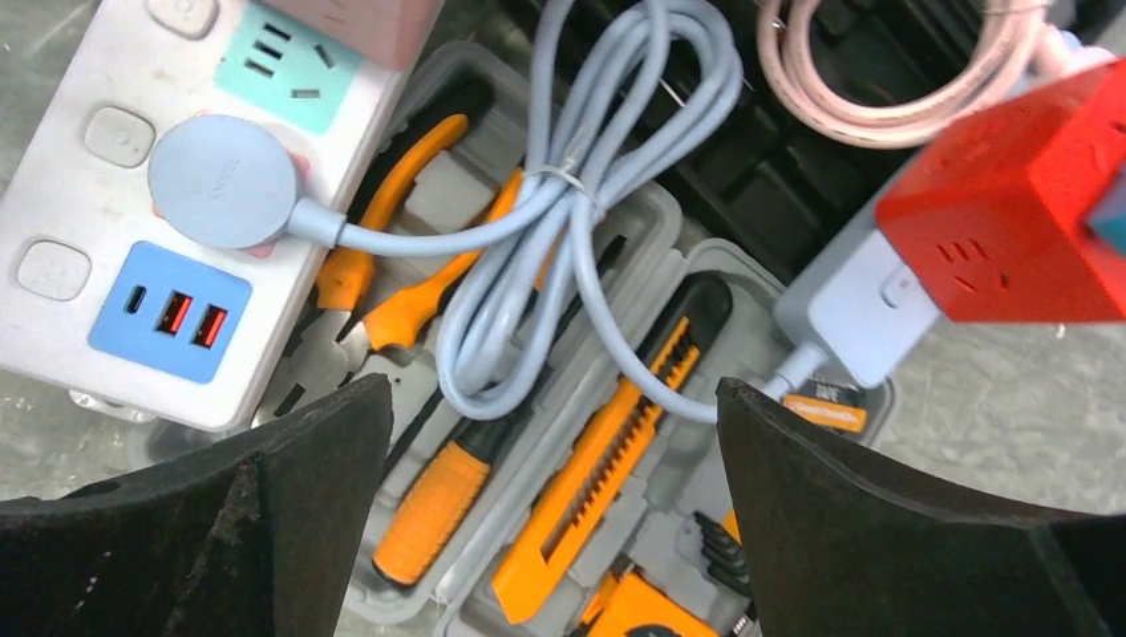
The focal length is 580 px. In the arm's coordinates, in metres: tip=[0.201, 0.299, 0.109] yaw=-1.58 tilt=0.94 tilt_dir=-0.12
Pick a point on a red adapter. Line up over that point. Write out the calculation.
Red adapter: pixel (983, 211)
Going straight down, the gripper lands at: (533, 378)
Error right in the image ≈ 0.133 m
Error up in the image ≈ 0.052 m
Image right, in the arm's axes = (cos(yaw), sin(yaw)) = (cos(-1.58), sin(-1.58)) = (-0.009, -1.000)
Image up, in the arm's axes = (-sin(yaw), cos(yaw)) = (1.000, -0.009)
Move = error right * image right + error up * image up = 0.133 * (-0.009, -1.000) + 0.052 * (1.000, -0.009) = (0.051, -0.133) m
Goal = tip + move = (0.201, 0.299) + (0.051, -0.133) = (0.252, 0.166) m
Distance to move = sqrt(0.051^2 + (-0.133)^2) = 0.142 m
Lined up to begin with (within 0.02 m)? 0.142 >= 0.02, so no
